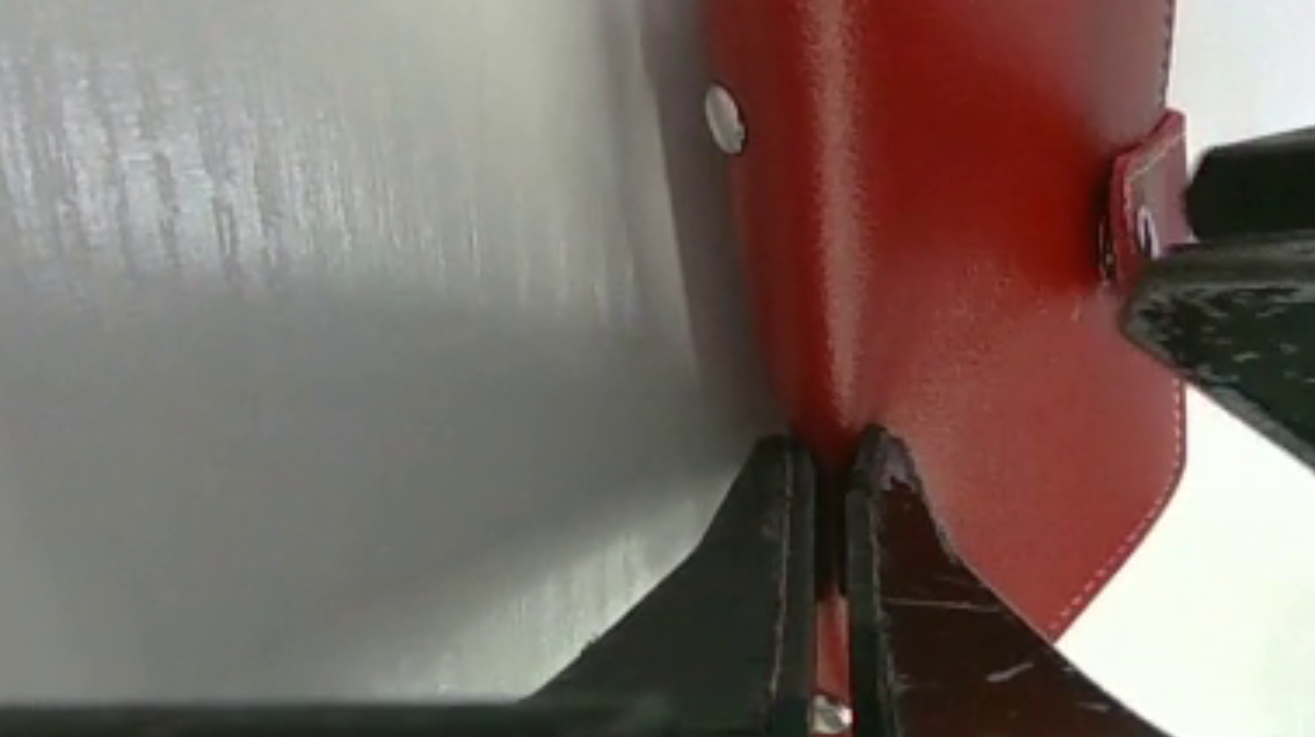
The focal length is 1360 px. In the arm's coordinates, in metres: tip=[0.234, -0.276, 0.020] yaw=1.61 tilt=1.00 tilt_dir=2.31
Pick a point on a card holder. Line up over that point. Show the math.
Card holder: at (951, 154)
Where the gripper would land: (769, 448)
Offset right in the image ≈ 0.007 m
Offset up in the image ≈ 0.036 m
Image right, in the arm's axes = (cos(yaw), sin(yaw)) = (cos(1.61), sin(1.61)) = (-0.039, 0.999)
Image up, in the arm's axes = (-sin(yaw), cos(yaw)) = (-0.999, -0.039)
Move = offset right · image right + offset up · image up = 0.007 · (-0.039, 0.999) + 0.036 · (-0.999, -0.039) = (-0.036, 0.006) m
New position = tip + move = (0.234, -0.276) + (-0.036, 0.006) = (0.198, -0.270) m
Length of the move = √((-0.036)² + 0.006²) = 0.036 m
Lined up already (within 0.02 m)? 0.036 ≥ 0.02, so no
